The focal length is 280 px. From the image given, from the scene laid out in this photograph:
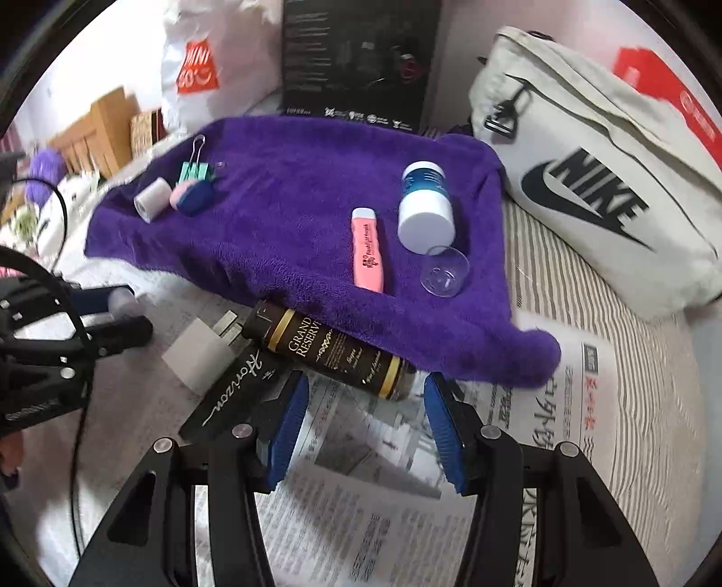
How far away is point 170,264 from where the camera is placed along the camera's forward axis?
0.147 meters

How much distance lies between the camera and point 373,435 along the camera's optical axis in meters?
0.119

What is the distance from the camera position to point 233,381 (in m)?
0.116

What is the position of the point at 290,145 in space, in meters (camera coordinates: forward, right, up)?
(0.259, -0.084, 0.178)

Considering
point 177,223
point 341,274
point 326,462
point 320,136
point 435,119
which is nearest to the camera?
point 326,462

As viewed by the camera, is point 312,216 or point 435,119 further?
point 435,119

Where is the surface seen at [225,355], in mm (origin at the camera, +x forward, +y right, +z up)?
(116, -66, -22)

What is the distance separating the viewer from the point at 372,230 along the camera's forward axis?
0.173 meters

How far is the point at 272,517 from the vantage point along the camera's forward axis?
0.091 metres

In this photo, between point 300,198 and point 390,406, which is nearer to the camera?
point 390,406

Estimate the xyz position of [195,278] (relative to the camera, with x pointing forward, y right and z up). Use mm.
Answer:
(144, -104, 17)

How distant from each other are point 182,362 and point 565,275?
27.6 centimetres

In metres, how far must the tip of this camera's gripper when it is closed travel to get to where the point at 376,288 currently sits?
0.050

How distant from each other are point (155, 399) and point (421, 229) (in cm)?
18.6

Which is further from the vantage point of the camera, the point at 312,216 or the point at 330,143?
the point at 330,143

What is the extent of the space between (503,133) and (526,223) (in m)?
0.091

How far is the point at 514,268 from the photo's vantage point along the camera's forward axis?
7.53 inches

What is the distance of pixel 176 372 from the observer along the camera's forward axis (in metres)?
0.101

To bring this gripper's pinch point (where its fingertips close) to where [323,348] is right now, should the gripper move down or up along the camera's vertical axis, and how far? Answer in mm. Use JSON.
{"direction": "up", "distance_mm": 18}

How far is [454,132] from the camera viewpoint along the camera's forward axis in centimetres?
31.1

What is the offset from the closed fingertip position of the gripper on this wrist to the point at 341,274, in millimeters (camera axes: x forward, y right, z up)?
(36, -16, 56)

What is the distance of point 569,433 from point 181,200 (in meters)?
0.319

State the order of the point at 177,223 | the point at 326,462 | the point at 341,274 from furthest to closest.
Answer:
the point at 177,223 > the point at 341,274 > the point at 326,462

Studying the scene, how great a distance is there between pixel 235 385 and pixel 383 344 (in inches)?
2.87

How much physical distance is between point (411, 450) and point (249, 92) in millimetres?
451

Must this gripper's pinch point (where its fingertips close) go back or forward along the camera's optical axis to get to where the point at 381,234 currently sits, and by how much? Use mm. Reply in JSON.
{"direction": "forward", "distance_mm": 59}

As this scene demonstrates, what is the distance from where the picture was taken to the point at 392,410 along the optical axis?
0.127 metres
